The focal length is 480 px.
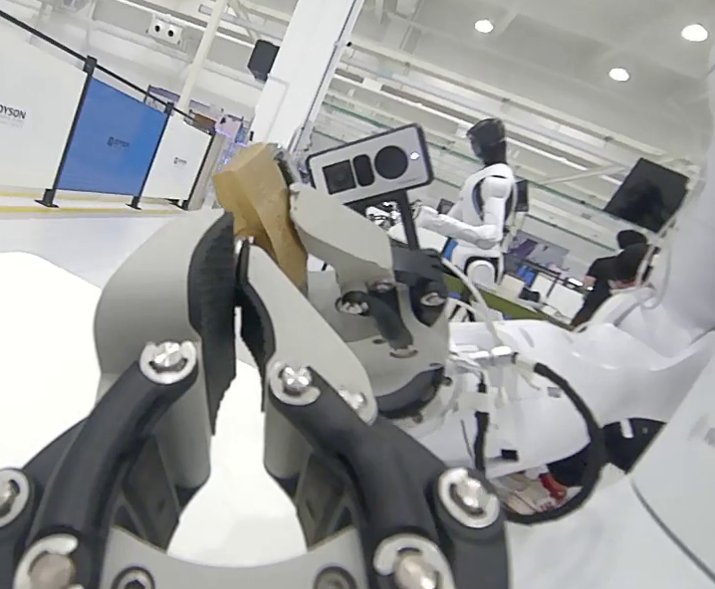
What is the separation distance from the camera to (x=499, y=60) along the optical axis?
6.938 m

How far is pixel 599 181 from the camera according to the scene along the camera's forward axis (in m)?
7.436

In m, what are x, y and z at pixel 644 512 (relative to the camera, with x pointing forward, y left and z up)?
(0.235, -0.123, -0.094)

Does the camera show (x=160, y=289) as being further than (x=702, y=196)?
No

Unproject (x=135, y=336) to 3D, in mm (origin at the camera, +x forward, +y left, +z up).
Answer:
(93, 45, -9)

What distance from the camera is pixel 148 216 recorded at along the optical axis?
4.297 m

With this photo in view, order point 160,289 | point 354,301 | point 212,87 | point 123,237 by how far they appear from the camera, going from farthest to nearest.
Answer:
point 212,87 > point 123,237 > point 354,301 > point 160,289

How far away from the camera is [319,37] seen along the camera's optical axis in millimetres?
5196

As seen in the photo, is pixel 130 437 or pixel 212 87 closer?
pixel 130 437

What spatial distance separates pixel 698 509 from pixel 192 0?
7547 millimetres

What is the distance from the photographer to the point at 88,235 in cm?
295.2

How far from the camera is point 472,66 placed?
273.49 inches

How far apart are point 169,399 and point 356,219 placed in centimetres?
10.3

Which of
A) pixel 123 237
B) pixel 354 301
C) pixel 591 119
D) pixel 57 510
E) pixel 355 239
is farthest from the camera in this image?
pixel 591 119

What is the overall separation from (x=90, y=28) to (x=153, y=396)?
7.765 m

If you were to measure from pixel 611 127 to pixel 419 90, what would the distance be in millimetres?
2705

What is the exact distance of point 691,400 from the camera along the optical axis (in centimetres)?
25.4

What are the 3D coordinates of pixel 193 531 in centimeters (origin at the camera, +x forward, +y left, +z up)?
(36.9, 12.7, -18.9)

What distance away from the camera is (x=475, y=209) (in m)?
2.586

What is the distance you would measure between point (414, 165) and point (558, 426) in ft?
0.752

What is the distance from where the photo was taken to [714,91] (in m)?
0.432

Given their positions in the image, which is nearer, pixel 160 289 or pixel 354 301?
pixel 160 289

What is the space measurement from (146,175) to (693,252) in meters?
4.919
